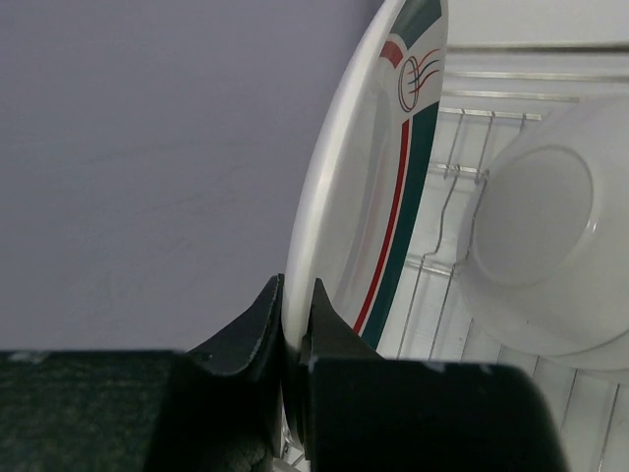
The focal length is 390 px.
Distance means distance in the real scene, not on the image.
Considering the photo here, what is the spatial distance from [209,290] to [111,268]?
0.322ft

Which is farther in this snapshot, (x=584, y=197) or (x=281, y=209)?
(x=281, y=209)

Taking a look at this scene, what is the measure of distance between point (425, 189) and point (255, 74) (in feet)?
0.724

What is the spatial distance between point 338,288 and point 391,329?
0.272 metres

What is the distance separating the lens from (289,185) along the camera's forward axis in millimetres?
405

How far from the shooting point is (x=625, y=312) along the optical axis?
223 millimetres

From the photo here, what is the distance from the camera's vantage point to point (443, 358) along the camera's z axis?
1.299 feet

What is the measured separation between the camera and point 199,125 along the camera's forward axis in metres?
0.296

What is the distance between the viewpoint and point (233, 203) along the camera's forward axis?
345mm

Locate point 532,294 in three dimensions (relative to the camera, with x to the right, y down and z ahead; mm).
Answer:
(147, 38, 256)

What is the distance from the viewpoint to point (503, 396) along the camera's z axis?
0.103 ft

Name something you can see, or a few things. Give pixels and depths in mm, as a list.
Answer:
- white plate (393, 197): 199 mm

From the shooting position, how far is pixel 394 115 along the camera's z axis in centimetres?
17.0

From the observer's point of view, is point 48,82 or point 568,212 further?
point 568,212

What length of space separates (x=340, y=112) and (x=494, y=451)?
0.087 meters

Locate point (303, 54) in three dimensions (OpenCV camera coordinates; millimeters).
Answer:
(-10, -183, 381)

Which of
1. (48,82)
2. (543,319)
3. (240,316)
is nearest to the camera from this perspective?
(240,316)

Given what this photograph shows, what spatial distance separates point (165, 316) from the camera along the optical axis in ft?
1.021
